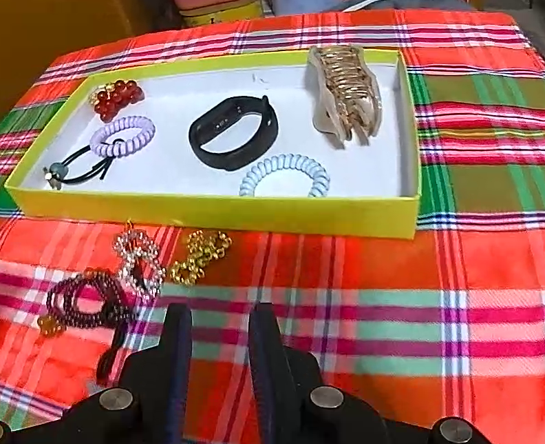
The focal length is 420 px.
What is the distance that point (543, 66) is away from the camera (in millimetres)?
309

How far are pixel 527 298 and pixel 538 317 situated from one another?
0.012 m

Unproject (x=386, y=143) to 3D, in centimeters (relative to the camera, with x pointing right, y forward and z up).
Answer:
(7.8, 27.8, 5.3)

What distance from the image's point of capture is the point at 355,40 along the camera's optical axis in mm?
378

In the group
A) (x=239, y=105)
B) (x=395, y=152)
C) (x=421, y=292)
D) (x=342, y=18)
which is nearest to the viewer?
(x=421, y=292)

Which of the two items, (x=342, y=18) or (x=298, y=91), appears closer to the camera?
(x=298, y=91)

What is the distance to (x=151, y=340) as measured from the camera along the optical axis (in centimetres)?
21.2

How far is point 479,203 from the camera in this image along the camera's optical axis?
0.234 metres

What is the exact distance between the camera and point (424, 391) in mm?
174

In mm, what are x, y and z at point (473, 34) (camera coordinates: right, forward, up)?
(203, 354, 179)

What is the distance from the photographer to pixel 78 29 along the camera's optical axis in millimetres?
706

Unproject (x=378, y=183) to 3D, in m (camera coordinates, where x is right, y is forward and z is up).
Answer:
(0.066, 0.256, 0.024)

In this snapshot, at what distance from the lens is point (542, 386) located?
0.161 meters

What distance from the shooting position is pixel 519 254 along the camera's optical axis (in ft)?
0.677

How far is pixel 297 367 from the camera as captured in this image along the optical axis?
0.307ft

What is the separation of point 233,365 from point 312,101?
8.19 inches

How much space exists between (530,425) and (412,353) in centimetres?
7.1

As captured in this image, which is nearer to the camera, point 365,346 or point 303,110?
point 365,346

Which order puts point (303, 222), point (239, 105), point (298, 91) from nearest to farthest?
1. point (303, 222)
2. point (239, 105)
3. point (298, 91)

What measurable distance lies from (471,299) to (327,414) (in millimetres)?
151

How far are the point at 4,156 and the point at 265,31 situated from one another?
30.0 cm

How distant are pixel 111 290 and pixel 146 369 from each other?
16.1 centimetres

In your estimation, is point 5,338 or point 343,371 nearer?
point 343,371
